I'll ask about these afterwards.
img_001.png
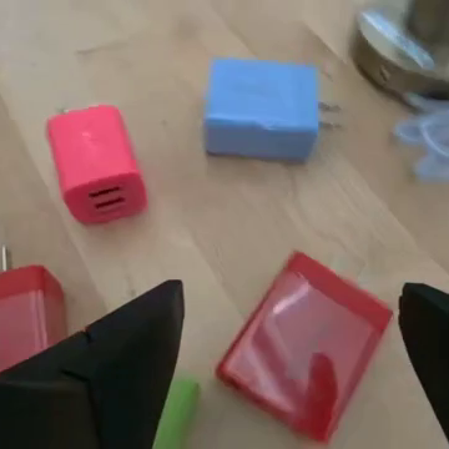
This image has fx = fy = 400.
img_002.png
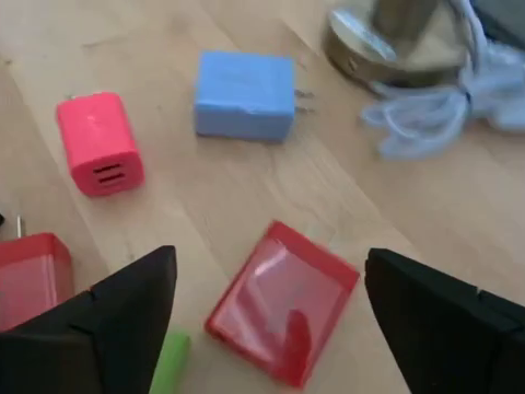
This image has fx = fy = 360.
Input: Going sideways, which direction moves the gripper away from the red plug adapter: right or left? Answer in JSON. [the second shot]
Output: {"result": "right"}
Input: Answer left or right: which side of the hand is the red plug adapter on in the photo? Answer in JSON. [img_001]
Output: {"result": "left"}
